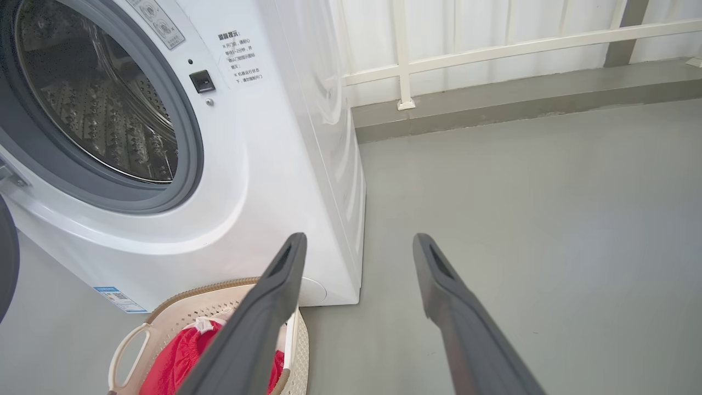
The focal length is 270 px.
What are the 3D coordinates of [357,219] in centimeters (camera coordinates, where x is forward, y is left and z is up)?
(59.9, -1.7, -5.5)

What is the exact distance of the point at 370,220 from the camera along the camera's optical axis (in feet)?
2.336

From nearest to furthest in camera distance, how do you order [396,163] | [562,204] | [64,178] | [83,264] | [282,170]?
[282,170] < [64,178] < [83,264] < [562,204] < [396,163]

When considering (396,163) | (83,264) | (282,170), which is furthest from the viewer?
(396,163)

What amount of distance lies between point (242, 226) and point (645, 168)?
2.929 ft

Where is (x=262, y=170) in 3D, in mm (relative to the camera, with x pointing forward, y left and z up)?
(330, 108, 29)

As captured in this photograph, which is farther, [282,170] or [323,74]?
[323,74]

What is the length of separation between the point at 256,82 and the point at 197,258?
1.065 ft

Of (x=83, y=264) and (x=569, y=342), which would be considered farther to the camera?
(x=83, y=264)

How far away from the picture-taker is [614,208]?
552 millimetres

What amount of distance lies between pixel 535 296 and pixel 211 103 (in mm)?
581

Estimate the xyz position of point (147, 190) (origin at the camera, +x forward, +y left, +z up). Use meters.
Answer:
(0.450, 0.345, 0.008)

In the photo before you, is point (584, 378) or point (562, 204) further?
point (562, 204)

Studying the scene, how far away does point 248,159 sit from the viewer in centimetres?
32.2

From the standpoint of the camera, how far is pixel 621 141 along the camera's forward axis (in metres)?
0.699

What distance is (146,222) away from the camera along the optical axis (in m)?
0.428

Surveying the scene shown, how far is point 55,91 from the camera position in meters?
0.465

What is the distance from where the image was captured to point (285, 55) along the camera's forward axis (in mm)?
274

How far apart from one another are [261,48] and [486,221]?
1.886ft

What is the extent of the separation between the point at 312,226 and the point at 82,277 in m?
0.509

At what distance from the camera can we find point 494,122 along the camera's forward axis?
0.917 m

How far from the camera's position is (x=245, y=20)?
0.767 ft

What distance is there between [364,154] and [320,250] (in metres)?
0.592
